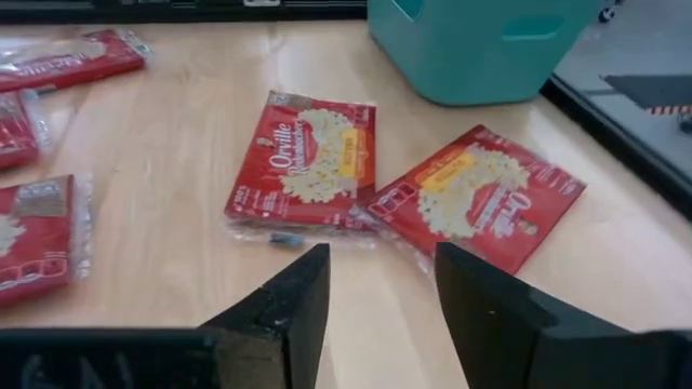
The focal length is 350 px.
wrist cam up-down from the tool axis to the basket at (476, 54) (m; count up as positive)	0.07
sideways alignment to the basket at (476, 54) (m; count right as positive)	0.11
the basket at (476, 54) distance from viewpoint (m)	0.32
